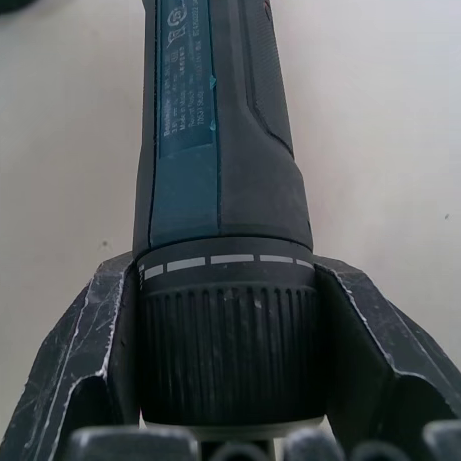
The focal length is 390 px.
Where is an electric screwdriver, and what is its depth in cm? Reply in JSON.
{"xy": [231, 361], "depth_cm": 6.6}
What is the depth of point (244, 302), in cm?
6.8
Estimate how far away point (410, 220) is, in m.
0.136
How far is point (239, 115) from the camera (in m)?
0.082
